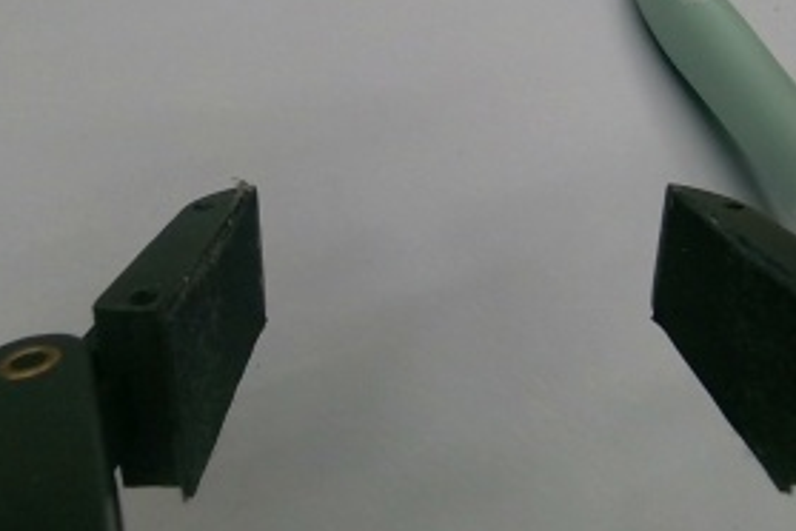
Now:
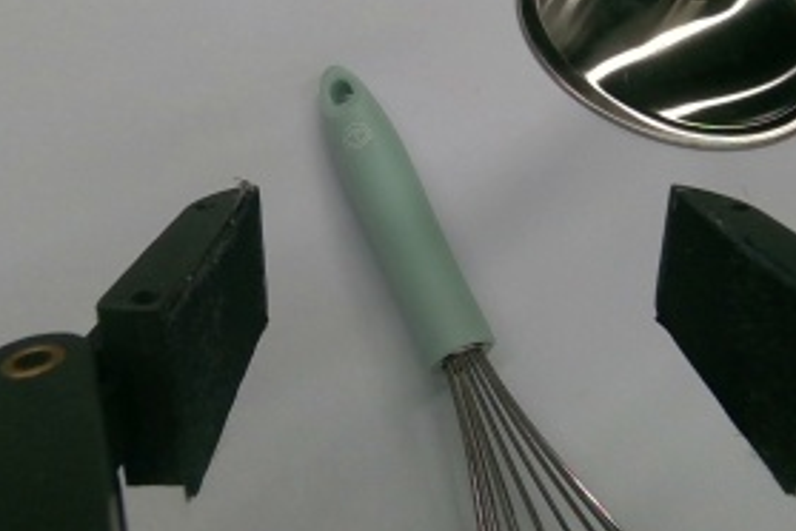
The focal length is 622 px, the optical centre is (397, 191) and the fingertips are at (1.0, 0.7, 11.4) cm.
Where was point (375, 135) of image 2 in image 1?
out of view
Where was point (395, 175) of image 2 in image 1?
[738, 31]
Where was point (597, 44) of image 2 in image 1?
out of view
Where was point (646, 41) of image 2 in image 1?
out of view
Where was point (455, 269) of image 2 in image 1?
out of view
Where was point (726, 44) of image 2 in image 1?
out of view
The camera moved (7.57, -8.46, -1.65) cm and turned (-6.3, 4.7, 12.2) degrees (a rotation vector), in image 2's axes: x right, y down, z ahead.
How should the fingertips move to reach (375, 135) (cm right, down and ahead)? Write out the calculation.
Same point in image 1: out of view, so can't triangulate
Depth by eye: about 21.6 cm
Right of the camera = (x - centre x) * depth / focal length = (375 - 397) * 21.6 / 622 = -0.8 cm
Down from the camera = (y - centre y) * depth / focal length = (135 - 191) * 21.6 / 622 = -1.9 cm
Offset = (right, down, depth) - fingertips = (-0.8, -1.9, 21.6) - (1.0, 0.7, 11.4) = (-1.8, -2.6, 10.2) cm
Would the fingertips close on that exact spot? no
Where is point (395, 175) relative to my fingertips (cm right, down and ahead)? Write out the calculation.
Same point in image 1: (738, 31)
Lens distortion: small
With the camera's turn undone = (738, 31) rotated by (6.3, -4.7, -12.2) degrees = (639, -100)
Shift in y = -100 - 175 = -275 px
Pixels from centre = -100 - 191 = -291 px
Depth = (focal length * move down - pixels from centre * move ahead) / shift = (622 * (-8.46) - (-291) * (-1.65)) / (-275) = (-5262.12 - 480.15) / (-275) = -5742.27 / (-275) = 20.9 cm
Right of the camera = (x - centre x) * depth / focal length = (395 - 397) * 20.9 / 622 = -0.1 cm
Down from the camera = (y - centre y) * depth / focal length = (175 - 191) * 20.9 / 622 = -0.5 cm
Offset = (right, down, depth) - fingertips = (-0.1, -0.5, 20.9) - (1.0, 0.7, 11.4) = (-1.1, -1.2, 9.5) cm
Would the fingertips close on that exact spot? no
